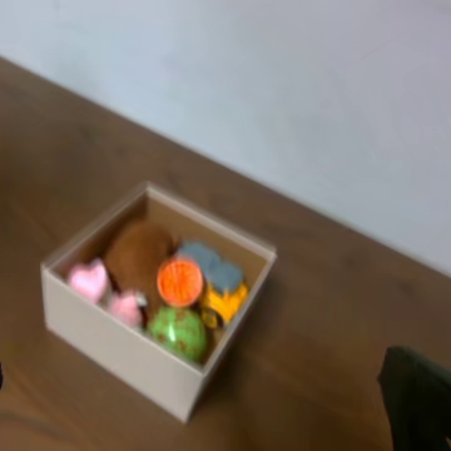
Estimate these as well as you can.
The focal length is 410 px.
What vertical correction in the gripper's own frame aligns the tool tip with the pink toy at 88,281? Go 16.1 cm down.
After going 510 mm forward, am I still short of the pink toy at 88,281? nope
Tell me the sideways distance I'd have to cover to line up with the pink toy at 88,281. It comes to 10.5 cm left.
